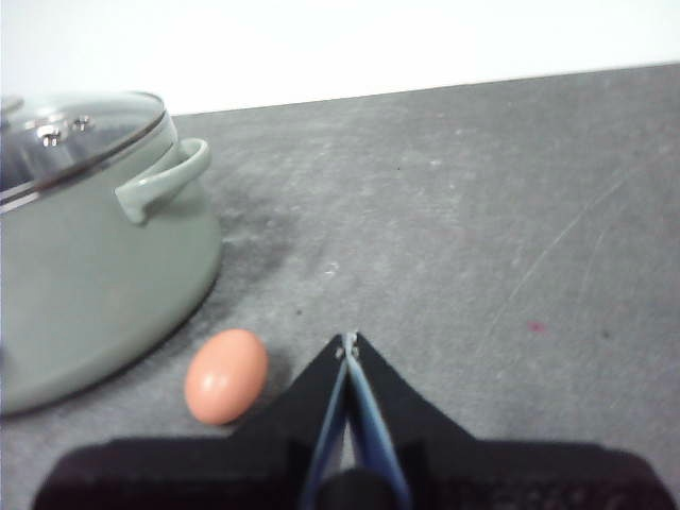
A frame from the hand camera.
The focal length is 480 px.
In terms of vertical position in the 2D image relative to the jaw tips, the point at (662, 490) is further down.
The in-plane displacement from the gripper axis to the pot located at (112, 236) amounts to 0.139 m to the left and 0.021 m down.
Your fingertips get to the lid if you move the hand 0.241 m to the left, 0.018 m up and 0.291 m forward.
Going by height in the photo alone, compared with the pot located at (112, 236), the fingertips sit lower.
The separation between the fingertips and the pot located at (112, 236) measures 0.207 m.
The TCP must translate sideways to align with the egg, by 0.067 m to the left.
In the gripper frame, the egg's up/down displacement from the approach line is 0.088 m down.
